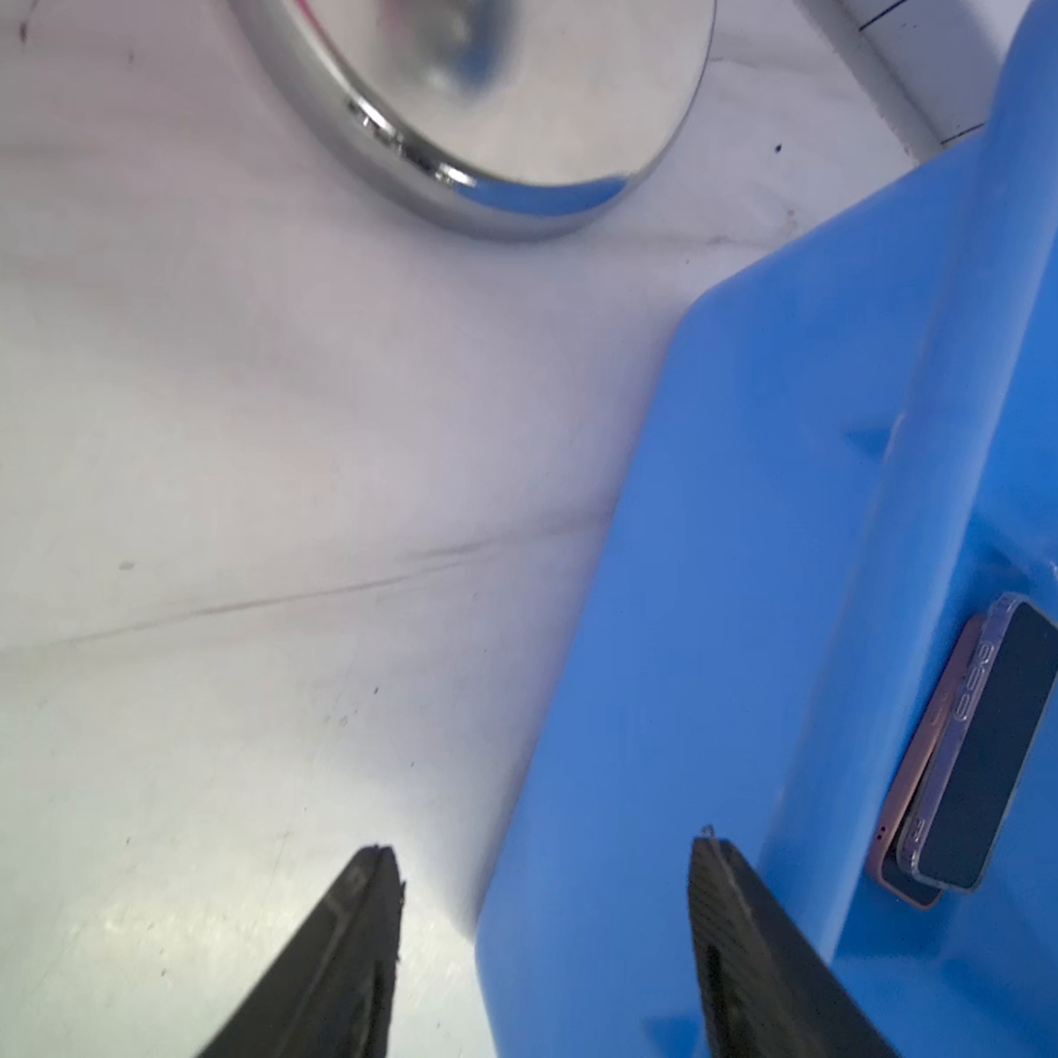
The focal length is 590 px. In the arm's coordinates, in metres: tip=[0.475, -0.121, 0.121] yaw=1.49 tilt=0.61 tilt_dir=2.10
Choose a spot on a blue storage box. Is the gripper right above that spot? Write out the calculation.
Blue storage box: pixel (919, 413)
Where the gripper would land: (358, 663)
Error right in the picture ~ 0.067 m
Error up in the picture ~ 0.068 m
Picture right, in the arm's axes = (cos(yaw), sin(yaw)) = (cos(1.49), sin(1.49)) = (0.081, 0.997)
Picture up, in the arm's axes = (-sin(yaw), cos(yaw)) = (-0.997, 0.081)
Move = error right * picture right + error up * picture up = 0.067 * (0.081, 0.997) + 0.068 * (-0.997, 0.081) = (-0.062, 0.072) m
Target = tip + move = (0.475, -0.121) + (-0.062, 0.072) = (0.413, -0.049) m
Length of the move = sqrt((-0.062)**2 + 0.072**2) = 0.095 m
Lined up (within 0.02 m)? 0.095 >= 0.02, so no
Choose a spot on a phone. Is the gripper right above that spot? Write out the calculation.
Phone: pixel (966, 791)
Where the gripper would land: (358, 663)
Error right in the picture ~ 0.287 m
Error up in the picture ~ -0.100 m
Picture right, in the arm's axes = (cos(yaw), sin(yaw)) = (cos(1.49), sin(1.49)) = (0.081, 0.997)
Picture up, in the arm's axes = (-sin(yaw), cos(yaw)) = (-0.997, 0.081)
Move = error right * picture right + error up * picture up = 0.287 * (0.081, 0.997) + (-0.100) * (-0.997, 0.081) = (0.123, 0.278) m
Target = tip + move = (0.475, -0.121) + (0.123, 0.278) = (0.598, 0.157) m
Length of the move = sqrt(0.123**2 + 0.278**2) = 0.304 m
Lined up (within 0.02 m)? 0.304 >= 0.02, so no
